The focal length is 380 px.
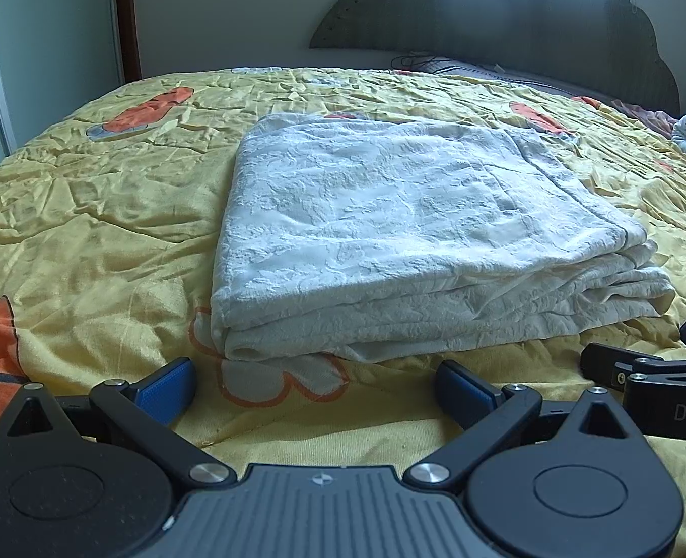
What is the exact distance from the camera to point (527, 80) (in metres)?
1.13

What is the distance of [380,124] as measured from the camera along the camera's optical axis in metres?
0.29

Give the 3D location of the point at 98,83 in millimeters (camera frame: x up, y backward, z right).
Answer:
(704, -1007, -865)

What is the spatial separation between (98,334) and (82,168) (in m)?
0.23

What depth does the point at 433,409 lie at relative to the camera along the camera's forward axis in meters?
0.14

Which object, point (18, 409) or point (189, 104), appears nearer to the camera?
point (18, 409)

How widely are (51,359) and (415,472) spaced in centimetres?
15.7

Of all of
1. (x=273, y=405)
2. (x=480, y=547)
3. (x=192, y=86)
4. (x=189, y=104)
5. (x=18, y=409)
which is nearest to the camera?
(x=480, y=547)

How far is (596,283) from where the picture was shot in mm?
174

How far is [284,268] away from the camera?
0.508 ft

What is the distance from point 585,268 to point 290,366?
0.16m

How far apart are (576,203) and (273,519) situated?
0.869 ft

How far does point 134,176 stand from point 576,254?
1.038 feet

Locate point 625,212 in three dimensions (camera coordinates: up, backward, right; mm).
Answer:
(63, -285, 275)

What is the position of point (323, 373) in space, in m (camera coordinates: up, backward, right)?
(-0.037, -0.145, -0.007)

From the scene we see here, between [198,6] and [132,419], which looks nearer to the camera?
[132,419]

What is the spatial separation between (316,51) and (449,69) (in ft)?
1.79

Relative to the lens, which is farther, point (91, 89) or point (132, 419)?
point (91, 89)

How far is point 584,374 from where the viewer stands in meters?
0.15

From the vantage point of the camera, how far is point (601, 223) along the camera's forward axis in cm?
19.7

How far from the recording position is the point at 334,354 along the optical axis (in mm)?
150

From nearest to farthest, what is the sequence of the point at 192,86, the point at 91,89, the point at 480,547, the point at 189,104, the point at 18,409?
the point at 480,547 → the point at 18,409 → the point at 189,104 → the point at 192,86 → the point at 91,89

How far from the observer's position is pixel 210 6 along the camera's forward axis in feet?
3.62
